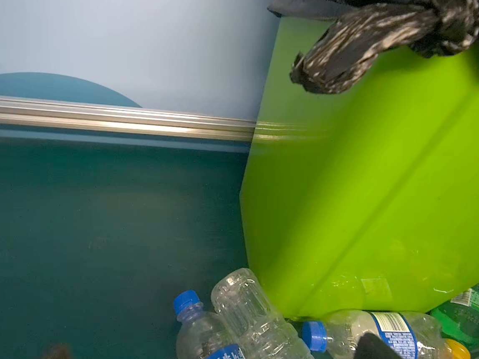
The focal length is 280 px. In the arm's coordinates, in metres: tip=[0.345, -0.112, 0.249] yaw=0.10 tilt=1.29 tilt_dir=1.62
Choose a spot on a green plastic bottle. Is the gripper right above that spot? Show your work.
Green plastic bottle: pixel (468, 316)
Spot straight below the gripper: below the picture
Error right in the picture ≈ 0.352 m
Error up in the picture ≈ 0.109 m
Picture right, in the arm's axes = (cos(yaw), sin(yaw)) = (cos(0.10), sin(0.10)) = (0.995, 0.100)
Picture up, in the arm's axes = (-sin(yaw), cos(yaw)) = (-0.100, 0.995)
Move = error right * picture right + error up * picture up = 0.352 * (0.995, 0.100) + 0.109 * (-0.100, 0.995) = (0.339, 0.144) m
Goal = tip + move = (0.345, -0.112) + (0.339, 0.144) = (0.684, 0.032) m
Distance to move = sqrt(0.339^2 + 0.144^2) = 0.368 m
Lined up (within 0.02 m)? 0.368 >= 0.02, so no
